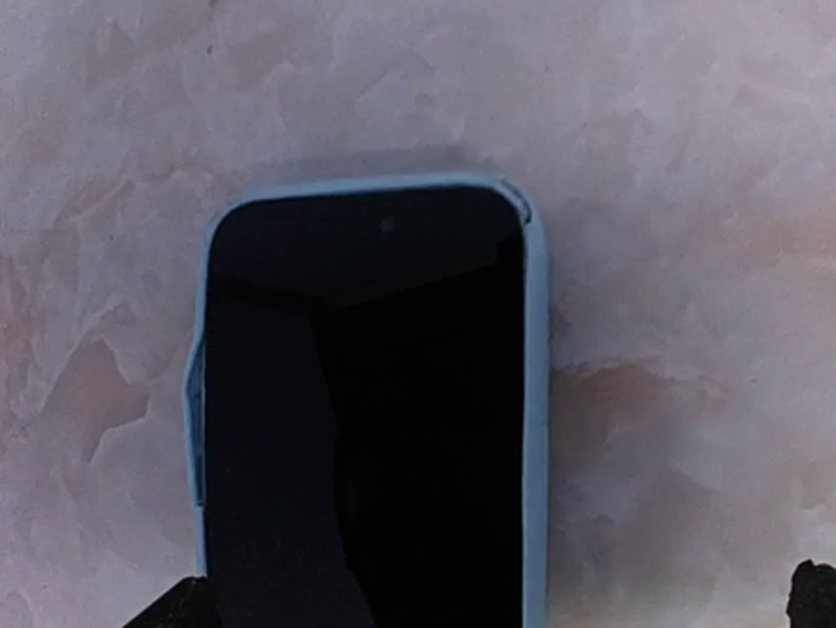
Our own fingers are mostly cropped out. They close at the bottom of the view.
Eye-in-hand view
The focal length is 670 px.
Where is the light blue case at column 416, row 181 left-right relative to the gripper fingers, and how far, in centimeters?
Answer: 1.7 centimeters left
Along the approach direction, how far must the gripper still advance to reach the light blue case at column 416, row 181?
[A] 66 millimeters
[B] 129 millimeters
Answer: A
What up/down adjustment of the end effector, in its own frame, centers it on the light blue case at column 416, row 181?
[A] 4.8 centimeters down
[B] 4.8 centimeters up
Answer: B
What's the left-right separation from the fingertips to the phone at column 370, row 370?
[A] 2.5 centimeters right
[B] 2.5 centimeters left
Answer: B
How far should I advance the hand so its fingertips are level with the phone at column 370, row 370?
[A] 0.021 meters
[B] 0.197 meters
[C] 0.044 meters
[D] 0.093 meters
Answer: C
